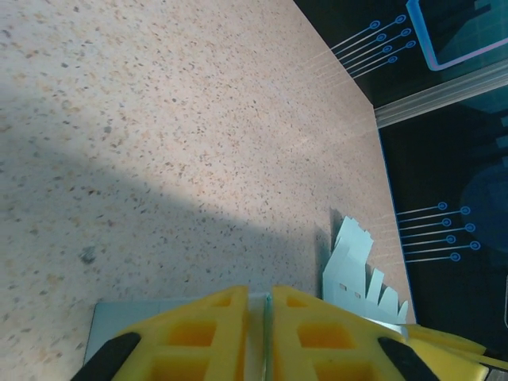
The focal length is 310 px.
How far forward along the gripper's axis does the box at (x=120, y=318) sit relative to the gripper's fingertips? 3.9 cm
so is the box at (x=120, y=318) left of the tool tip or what yes
